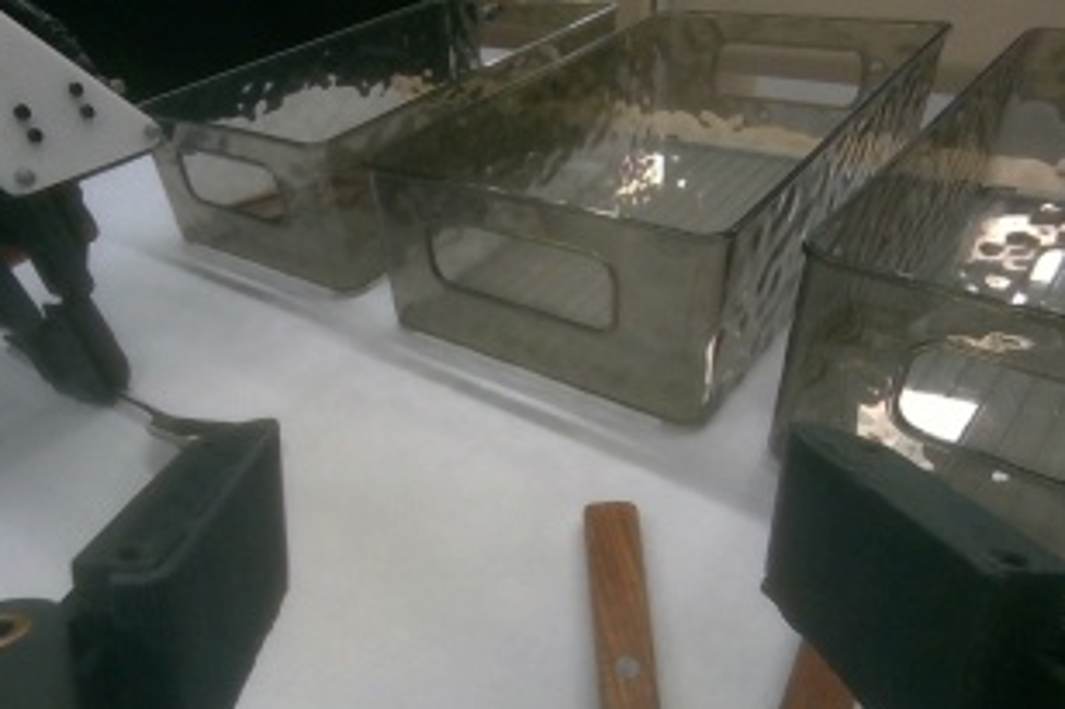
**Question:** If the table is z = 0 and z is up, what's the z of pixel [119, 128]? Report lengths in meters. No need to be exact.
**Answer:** 0.11 m

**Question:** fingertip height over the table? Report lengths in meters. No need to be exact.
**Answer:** 0.11 m

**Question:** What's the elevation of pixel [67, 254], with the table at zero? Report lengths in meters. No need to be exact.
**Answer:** 0.06 m

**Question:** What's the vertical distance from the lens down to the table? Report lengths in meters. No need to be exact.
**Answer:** 0.18 m

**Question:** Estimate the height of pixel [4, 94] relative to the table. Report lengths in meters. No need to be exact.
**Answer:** 0.13 m

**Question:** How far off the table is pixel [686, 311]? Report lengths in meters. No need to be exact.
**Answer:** 0.05 m

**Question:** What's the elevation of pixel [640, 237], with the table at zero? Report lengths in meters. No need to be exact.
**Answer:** 0.07 m

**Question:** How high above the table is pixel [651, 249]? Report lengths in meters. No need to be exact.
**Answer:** 0.07 m

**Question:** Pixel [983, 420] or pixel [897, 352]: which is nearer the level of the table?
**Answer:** pixel [983, 420]

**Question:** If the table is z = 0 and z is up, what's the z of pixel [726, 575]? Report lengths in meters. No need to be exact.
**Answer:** 0.00 m

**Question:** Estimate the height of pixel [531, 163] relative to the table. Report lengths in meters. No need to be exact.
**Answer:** 0.03 m

